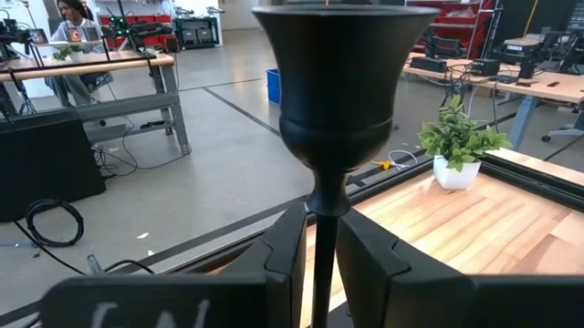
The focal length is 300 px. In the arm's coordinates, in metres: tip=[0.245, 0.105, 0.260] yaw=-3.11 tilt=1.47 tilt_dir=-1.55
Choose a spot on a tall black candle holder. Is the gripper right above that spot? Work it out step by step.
Tall black candle holder: pixel (342, 91)
Where the gripper would land: below the picture
Offset right in the picture ≈ -0.002 m
Offset up in the picture ≈ -0.025 m (as if seen from straight overhead; perspective puts the point's pixel above the landing spot)
Picture right, in the arm's axes = (cos(yaw), sin(yaw)) = (cos(-3.11), sin(-3.11)) = (-1.000, -0.032)
Picture up, in the arm's axes = (-sin(yaw), cos(yaw)) = (0.032, -1.000)
Move = offset right × picture right + offset up × picture up = -0.002 × (-1.000, -0.032) + (-0.025) × (0.032, -1.000) = (0.001, 0.025) m
New position = tip + move = (0.245, 0.105) + (0.001, 0.025) = (0.246, 0.130) m
Length of the move = √(0.001² + 0.025²) = 0.025 m
Lined up (within 0.02 m)? 0.025 ≥ 0.02, so no
